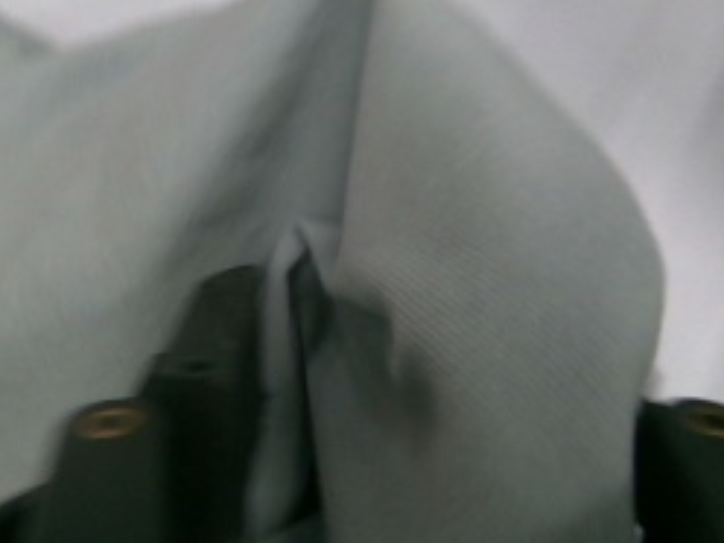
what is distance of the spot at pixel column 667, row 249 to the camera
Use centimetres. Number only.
26
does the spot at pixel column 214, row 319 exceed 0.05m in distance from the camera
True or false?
True.
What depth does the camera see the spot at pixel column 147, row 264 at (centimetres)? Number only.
16
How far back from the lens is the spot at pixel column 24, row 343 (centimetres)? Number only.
16
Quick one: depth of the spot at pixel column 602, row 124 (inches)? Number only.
10
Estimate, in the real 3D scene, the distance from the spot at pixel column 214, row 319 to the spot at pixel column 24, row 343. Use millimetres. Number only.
100
